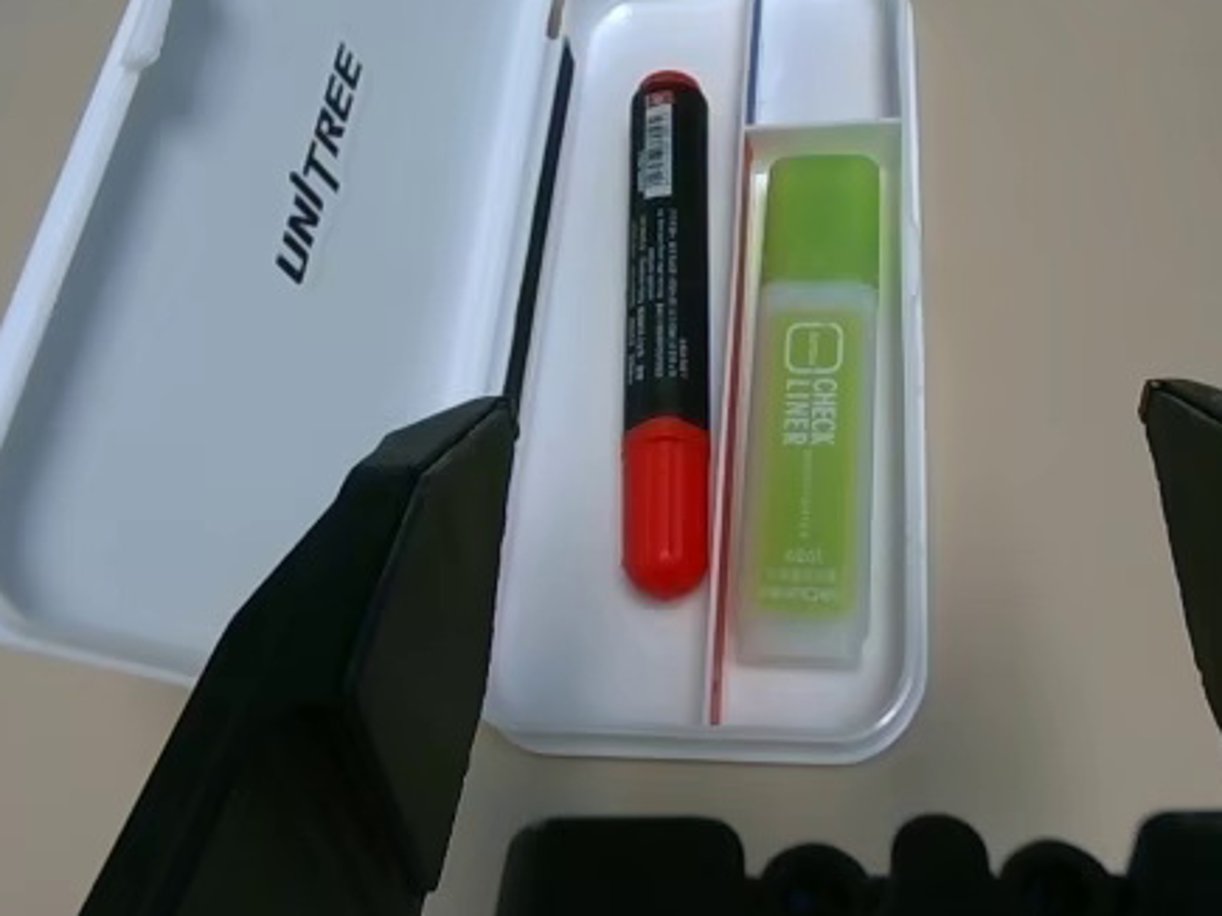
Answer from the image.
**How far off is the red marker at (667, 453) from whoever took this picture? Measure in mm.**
Close to 211 millimeters.

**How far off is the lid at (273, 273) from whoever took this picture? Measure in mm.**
Close to 189 millimeters.

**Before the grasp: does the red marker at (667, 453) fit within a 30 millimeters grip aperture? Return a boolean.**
true

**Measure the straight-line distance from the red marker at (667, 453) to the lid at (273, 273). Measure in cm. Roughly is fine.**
approx 8 centimeters

